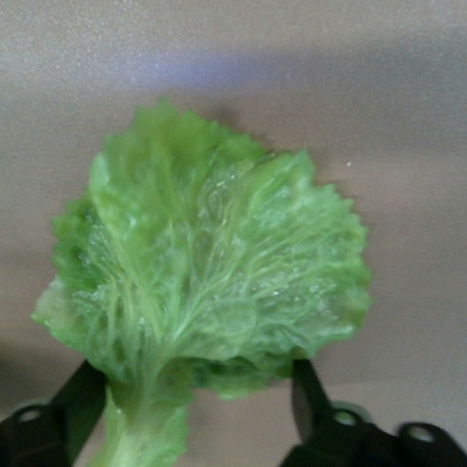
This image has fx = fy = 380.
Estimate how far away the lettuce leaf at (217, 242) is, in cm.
12.7
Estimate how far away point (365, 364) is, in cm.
15.7
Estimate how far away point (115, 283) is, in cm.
12.0
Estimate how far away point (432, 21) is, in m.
0.106
